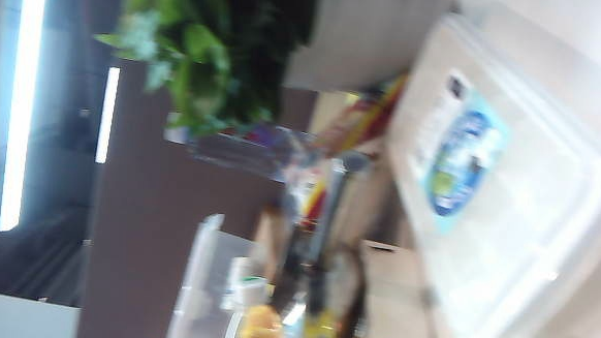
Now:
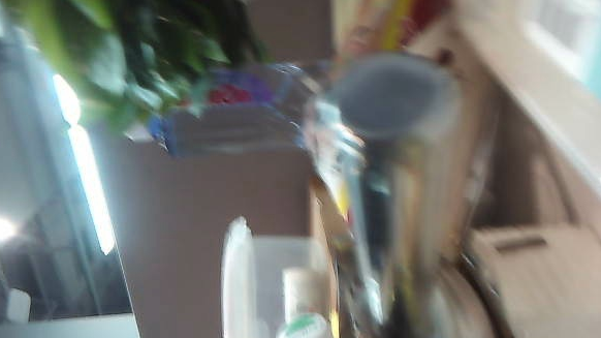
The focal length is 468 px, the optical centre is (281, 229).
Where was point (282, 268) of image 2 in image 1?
[232, 256]
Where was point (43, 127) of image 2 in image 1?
out of view
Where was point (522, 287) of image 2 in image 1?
[377, 266]
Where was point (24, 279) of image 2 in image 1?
out of view
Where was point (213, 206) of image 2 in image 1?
[185, 204]
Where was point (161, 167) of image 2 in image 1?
[158, 163]
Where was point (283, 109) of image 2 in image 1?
[274, 152]
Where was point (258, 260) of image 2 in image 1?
[222, 245]
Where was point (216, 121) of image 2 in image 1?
[230, 146]
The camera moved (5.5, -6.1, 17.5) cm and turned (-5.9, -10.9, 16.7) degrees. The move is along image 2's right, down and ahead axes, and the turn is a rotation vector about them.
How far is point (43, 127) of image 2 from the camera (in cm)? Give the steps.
Same point in image 1: out of view, so can't triangulate
Depth by eye ≈ 375.6 cm
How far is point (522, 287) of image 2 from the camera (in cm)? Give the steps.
Same point in image 1: (377, 266)
Lens distortion: small
With the camera's turn undone = (377, 266) rotated by (5.9, 10.9, -16.7) degrees = (474, 175)
Disparity in y = 175 - 287 = -112 px
Pixels from centre = 175 - 229 = -54 px
Depth = (focal length × move down - pixels from centre × move ahead) / disparity = (468 × (-6.1) - (-54) × 17.5) / (-112) = (-2854.8 - (-945)) / (-112) = -1909.8 / (-112) = 17.1 cm
